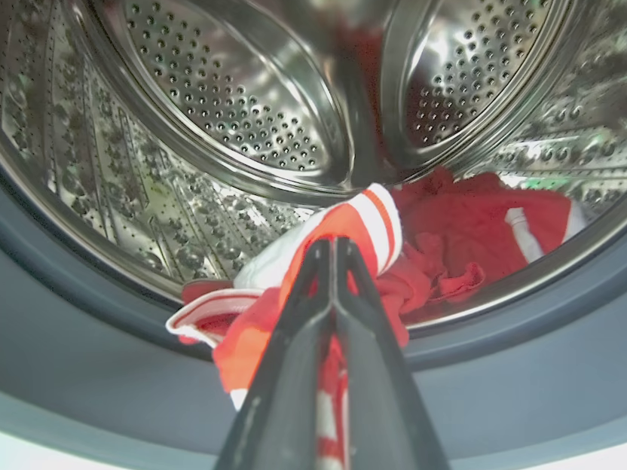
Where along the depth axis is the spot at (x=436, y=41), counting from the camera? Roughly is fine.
about 39 centimetres
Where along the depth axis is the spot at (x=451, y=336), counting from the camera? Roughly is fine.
about 22 centimetres
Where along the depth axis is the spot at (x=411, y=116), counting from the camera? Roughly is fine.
about 45 centimetres
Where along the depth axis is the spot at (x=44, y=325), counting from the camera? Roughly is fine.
about 17 centimetres
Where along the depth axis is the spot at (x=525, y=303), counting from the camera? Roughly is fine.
about 20 centimetres
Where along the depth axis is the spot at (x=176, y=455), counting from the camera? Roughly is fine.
about 18 centimetres
